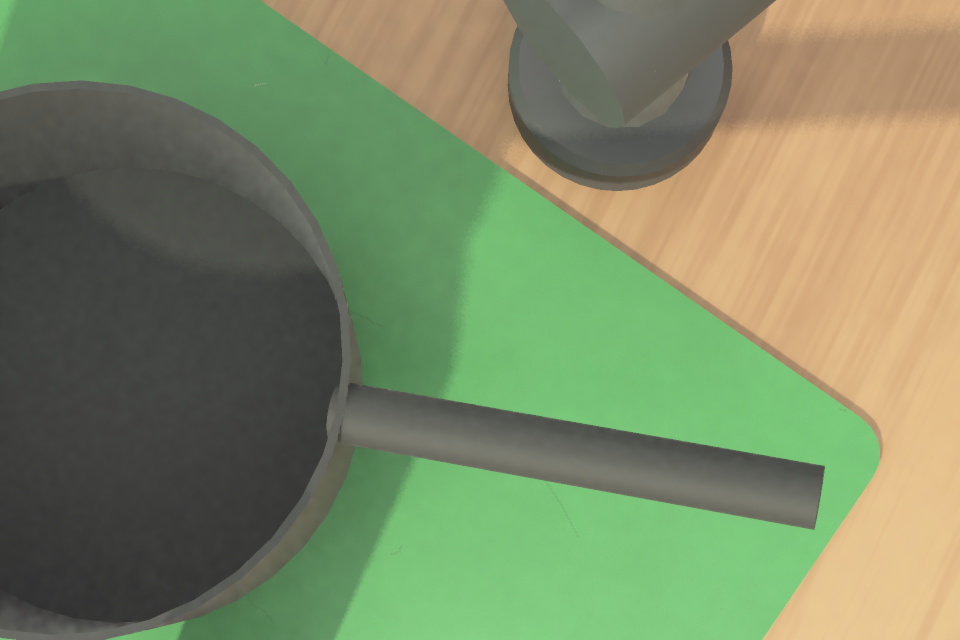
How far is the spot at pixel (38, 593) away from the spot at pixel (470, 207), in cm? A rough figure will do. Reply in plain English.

It's about 24 centimeters.

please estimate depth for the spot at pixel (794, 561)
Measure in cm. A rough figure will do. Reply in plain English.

Roughly 77 centimeters from the viewpoint.

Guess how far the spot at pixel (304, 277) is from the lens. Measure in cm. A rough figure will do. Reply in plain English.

It's roughly 78 centimeters from the lens.

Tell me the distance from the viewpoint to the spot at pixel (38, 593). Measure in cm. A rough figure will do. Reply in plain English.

Estimated at 76 centimeters.

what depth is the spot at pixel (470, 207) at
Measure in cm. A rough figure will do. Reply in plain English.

Close to 79 centimeters.

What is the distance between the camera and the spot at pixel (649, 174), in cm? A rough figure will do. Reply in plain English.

Depth: 77 centimeters.

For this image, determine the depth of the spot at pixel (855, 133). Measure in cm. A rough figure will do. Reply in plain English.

It's about 80 centimeters away.

